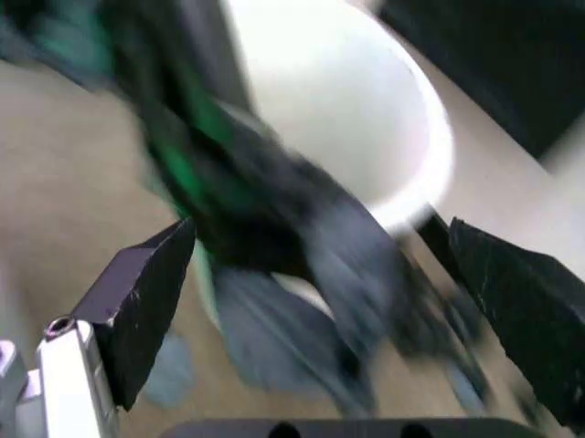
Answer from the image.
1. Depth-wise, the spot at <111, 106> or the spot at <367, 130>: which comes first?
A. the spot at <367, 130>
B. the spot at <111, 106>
A
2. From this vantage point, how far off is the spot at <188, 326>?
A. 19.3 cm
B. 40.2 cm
B
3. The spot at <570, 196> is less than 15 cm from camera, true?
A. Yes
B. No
B
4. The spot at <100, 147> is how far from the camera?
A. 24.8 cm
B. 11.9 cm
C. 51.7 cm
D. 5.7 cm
C
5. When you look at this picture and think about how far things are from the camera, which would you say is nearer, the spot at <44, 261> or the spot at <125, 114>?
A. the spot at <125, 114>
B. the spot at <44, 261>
B
